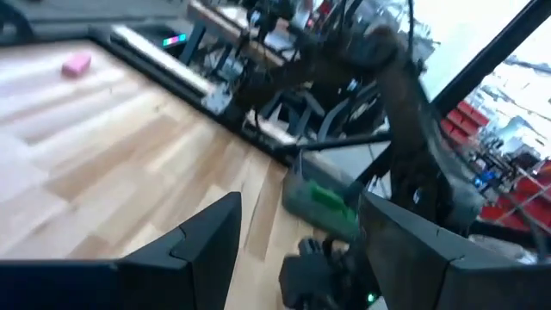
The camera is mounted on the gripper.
Query: depth from camera for the spot at <208, 33>
Use a full sentence.
Result: The camera is separated from the spot at <208, 33> by 162.4 centimeters.
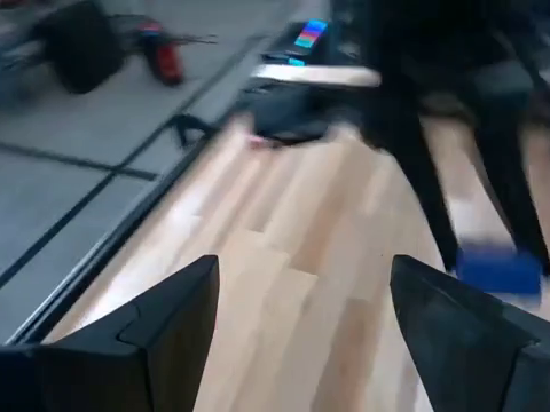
Query: depth from camera for the spot at <438, 381>
Use a full sentence.
Result: The camera is separated from the spot at <438, 381> by 8.1 centimeters.
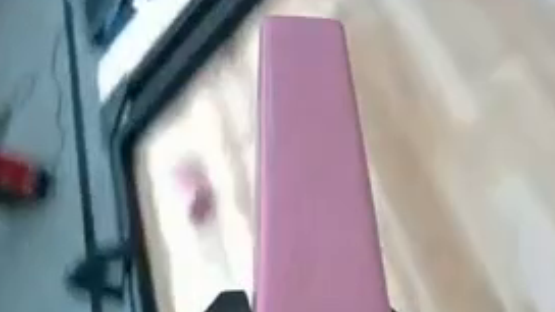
Query: depth from camera for the spot at <280, 11>
Use a full sentence.
Result: The camera is separated from the spot at <280, 11> by 60.1 centimeters.
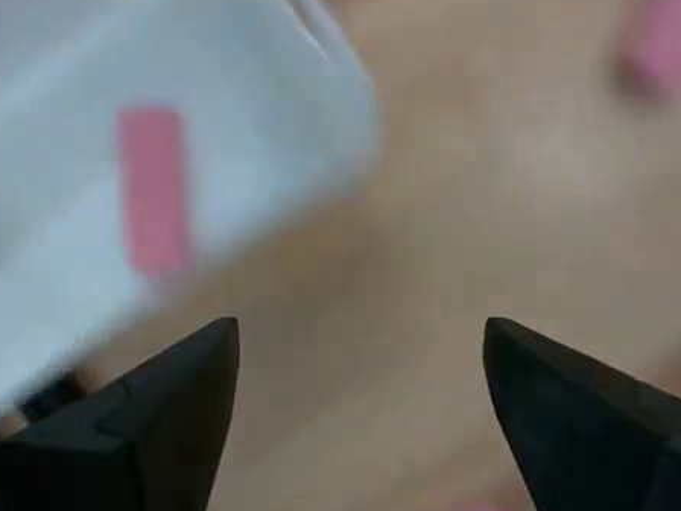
Query: depth from camera for the spot at <374, 216>
Use a full sentence.
Result: The camera is separated from the spot at <374, 216> by 24.1 centimeters.
